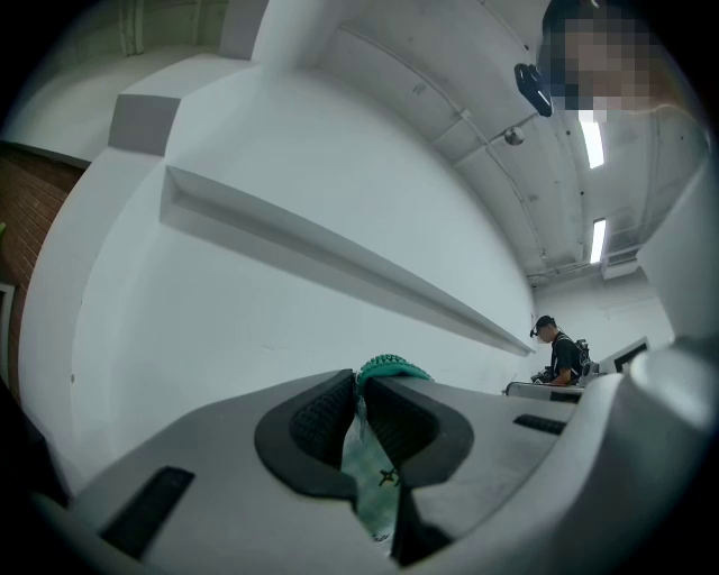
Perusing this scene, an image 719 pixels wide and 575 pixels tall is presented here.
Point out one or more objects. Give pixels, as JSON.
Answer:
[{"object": "pouch", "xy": [372, 482]}]

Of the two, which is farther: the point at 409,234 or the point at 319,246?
the point at 409,234

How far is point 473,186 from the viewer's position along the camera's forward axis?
174.3 cm

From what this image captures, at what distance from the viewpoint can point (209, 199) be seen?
480 millimetres

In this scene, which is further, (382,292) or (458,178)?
(458,178)

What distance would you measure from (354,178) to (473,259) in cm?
108.7

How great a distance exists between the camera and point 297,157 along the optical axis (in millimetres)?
567

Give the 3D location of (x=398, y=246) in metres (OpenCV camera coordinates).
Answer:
(0.179, -0.183, 0.743)

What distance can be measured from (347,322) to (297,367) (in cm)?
27.5

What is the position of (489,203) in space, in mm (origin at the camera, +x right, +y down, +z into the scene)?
(1820, -1160, 1877)

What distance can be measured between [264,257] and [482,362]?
189.7cm

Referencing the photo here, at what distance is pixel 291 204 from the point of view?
524mm

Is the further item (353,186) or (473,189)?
(473,189)

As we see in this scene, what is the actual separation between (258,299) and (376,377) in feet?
1.956

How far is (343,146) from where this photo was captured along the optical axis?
714 millimetres

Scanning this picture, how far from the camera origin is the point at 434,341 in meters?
0.991

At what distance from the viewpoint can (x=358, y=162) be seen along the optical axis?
742 millimetres

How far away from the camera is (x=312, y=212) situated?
0.560m
